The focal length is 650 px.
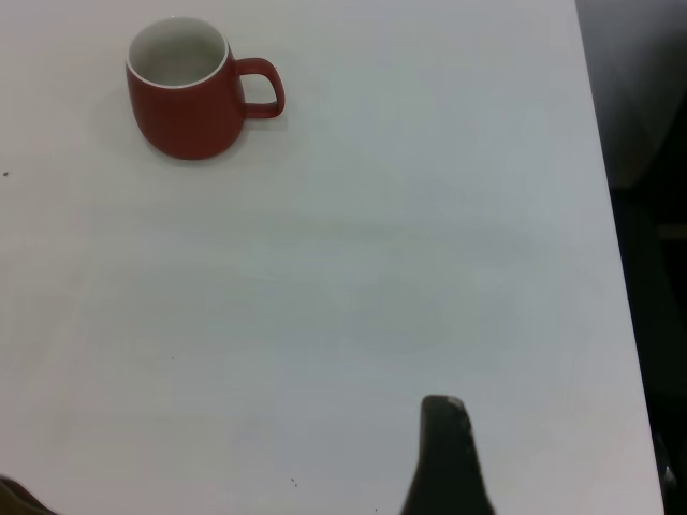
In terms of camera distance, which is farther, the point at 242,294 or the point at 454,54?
the point at 454,54

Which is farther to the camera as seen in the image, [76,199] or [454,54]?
[454,54]

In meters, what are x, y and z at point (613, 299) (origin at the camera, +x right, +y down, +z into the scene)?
(0.221, 0.030, 0.527)

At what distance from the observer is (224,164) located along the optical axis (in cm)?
57.9

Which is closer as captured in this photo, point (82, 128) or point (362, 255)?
point (362, 255)

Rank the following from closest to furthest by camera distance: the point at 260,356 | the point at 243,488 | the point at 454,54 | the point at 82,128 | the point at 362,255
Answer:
the point at 243,488, the point at 260,356, the point at 362,255, the point at 82,128, the point at 454,54

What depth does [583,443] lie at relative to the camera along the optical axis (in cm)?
46.9

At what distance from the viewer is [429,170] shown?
0.585 metres

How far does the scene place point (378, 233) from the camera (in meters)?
0.550

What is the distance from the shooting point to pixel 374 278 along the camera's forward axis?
0.528 metres

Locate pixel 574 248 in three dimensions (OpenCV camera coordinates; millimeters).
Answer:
(198, -12, 550)

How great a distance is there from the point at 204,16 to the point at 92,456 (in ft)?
1.458

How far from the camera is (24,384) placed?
1.555 feet

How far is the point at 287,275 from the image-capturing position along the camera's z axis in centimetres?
52.6

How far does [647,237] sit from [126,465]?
0.583 m

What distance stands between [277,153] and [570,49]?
1.058ft

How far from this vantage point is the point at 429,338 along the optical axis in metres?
0.504

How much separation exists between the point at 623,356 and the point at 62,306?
1.413 feet

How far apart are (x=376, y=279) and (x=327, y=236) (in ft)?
0.184

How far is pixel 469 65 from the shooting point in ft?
2.135

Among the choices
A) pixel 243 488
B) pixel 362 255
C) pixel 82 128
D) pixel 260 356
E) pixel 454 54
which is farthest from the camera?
pixel 454 54

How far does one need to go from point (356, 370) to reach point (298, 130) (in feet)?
0.780

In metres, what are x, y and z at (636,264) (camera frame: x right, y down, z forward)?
(0.320, 0.002, 0.707)
